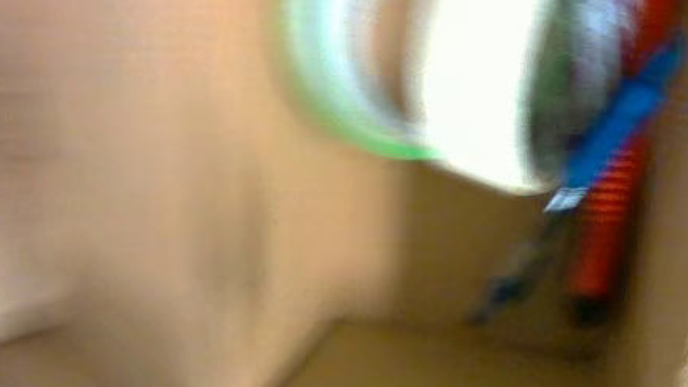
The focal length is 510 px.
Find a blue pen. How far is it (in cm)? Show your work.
Pixel: (641, 94)
Endpoints: (545, 210), (684, 42)
Apparent size = √((684 - 545)² + (210 - 42)²) = 218 px
Actual size ≈ 8.1 cm
Distance from the camera = focal length · actual size / apparent size = 510 · 8.1 / 218 = 18.9 cm
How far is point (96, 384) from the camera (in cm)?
20.2
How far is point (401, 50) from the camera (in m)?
0.22
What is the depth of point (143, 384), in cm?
20.3
